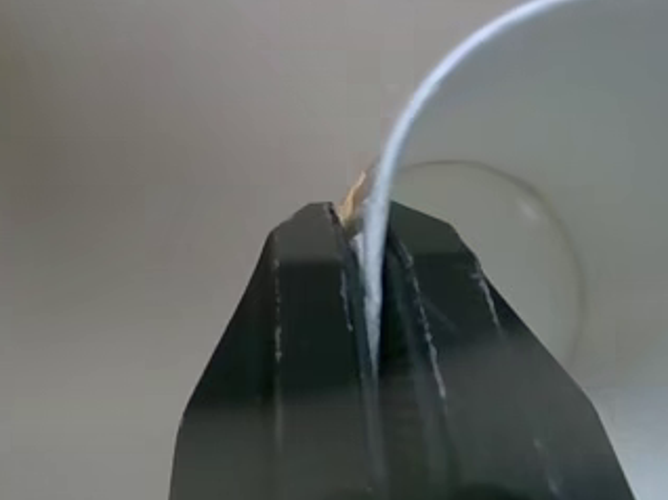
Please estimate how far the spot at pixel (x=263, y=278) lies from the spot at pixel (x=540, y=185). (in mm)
About 77 mm apart.
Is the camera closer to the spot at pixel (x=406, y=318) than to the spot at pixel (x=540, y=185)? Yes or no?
yes
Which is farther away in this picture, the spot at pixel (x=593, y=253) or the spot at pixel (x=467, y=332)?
The spot at pixel (x=593, y=253) is the more distant one.
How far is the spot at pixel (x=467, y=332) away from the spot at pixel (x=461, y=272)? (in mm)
About 8 mm, straight-line.
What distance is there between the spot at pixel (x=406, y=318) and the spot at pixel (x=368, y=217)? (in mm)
Around 13 mm.
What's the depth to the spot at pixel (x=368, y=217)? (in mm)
Maybe 80 mm.
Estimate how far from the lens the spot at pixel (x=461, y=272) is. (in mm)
It's about 75 mm away.
